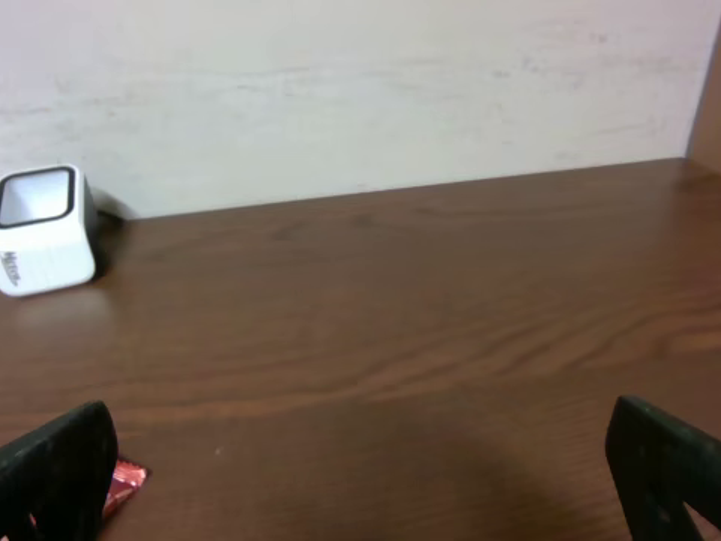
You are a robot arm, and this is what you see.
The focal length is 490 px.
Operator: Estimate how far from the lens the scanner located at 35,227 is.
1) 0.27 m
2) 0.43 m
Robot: 2
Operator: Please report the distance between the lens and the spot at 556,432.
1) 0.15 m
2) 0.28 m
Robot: 2
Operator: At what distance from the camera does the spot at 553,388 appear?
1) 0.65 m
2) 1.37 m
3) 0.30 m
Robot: 3
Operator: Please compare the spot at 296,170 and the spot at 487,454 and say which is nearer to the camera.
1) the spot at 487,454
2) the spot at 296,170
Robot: 1
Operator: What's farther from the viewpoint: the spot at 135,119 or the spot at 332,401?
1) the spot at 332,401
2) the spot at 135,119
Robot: 2
